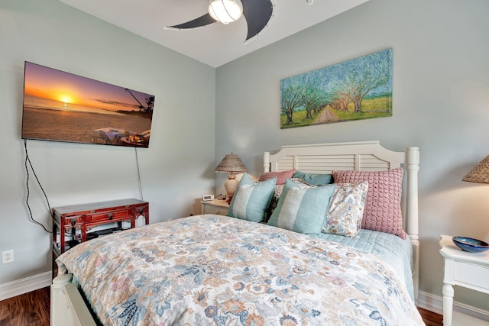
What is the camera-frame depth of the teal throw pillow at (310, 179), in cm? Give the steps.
Edges: (292, 176), (333, 180)
Real size across the view ≈ 38.7 cm
Apparent size = √((333 - 292)² + (180 - 176)²) = 41 px
Focal length ≈ 220 px
Distance = focal length × real size / apparent size = 220 × 38.7 / 41 = 207.7 cm
